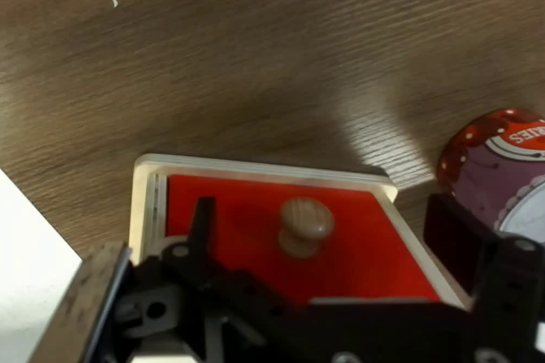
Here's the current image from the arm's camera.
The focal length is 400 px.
- Judging by the image, how wide do you think the round wooden knob is? Answer in a sentence.
- It's about 2.1 cm across.
- Need depth of the round wooden knob from the camera. Tell me briefly.
- Roughly 16.5 cm.
- Work out how far the cherry can is from the camera's viewpoint. Tell me briefly.
- Close to 17.7 cm.
